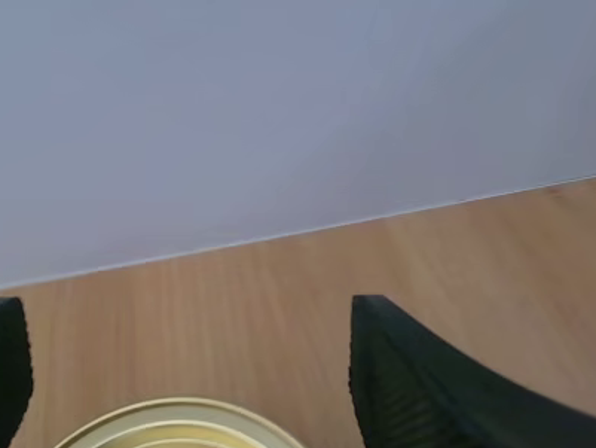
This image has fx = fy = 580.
What's farther from the viewpoint: the point at (470, 8) or the point at (18, 219)? the point at (18, 219)
What depth does the camera see the point at (286, 237) at (cm)? approximately 38cm
What's the depth of the point at (303, 326) in this frame (cm)? approximately 35cm
Depth of the point at (565, 219) from the viewer (cm)? approximately 39cm
Please determine whether the point at (577, 39) is closer to the camera than the point at (216, 310). (Y/N) Y
how far away is the point at (216, 310) from the point at (303, 326)
Measure in cm. approximately 5cm
What is the Euclidean distance between the point at (286, 237) and the point at (565, 219) (cm)? approximately 18cm
